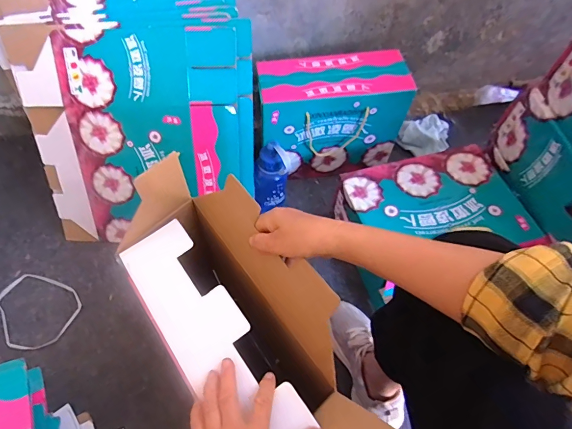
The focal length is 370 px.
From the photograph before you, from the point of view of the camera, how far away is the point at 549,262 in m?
0.307

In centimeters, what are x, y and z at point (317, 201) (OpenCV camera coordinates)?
(7.7, -2.9, 101.4)

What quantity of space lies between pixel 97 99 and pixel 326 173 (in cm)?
60.2

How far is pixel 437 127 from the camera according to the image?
1.155 meters

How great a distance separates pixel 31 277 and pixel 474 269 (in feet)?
3.080

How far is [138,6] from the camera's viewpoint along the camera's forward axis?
2.398 feet

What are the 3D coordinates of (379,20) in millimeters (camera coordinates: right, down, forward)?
(220, -471, 1002)

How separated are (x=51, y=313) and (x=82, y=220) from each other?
0.767 feet

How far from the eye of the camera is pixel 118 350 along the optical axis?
758mm

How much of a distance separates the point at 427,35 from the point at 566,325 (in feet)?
3.199

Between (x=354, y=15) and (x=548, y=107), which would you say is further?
(x=354, y=15)

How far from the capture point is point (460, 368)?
1.414 ft

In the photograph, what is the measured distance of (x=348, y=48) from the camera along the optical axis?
1035 mm

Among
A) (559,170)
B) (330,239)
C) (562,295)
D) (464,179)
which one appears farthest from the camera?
(464,179)

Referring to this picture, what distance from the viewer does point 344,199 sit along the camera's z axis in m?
0.891

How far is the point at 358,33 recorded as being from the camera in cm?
100.9

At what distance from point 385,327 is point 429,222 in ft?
1.317

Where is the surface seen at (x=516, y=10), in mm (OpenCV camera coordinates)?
(579, -515, 1093)

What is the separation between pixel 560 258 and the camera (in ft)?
1.014

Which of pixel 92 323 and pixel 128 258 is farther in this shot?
pixel 92 323

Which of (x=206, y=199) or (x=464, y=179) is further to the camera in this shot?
(x=464, y=179)

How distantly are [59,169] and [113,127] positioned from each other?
0.183 metres

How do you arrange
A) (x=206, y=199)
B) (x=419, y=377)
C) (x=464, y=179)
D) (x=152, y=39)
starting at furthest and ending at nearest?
(x=464, y=179), (x=152, y=39), (x=206, y=199), (x=419, y=377)
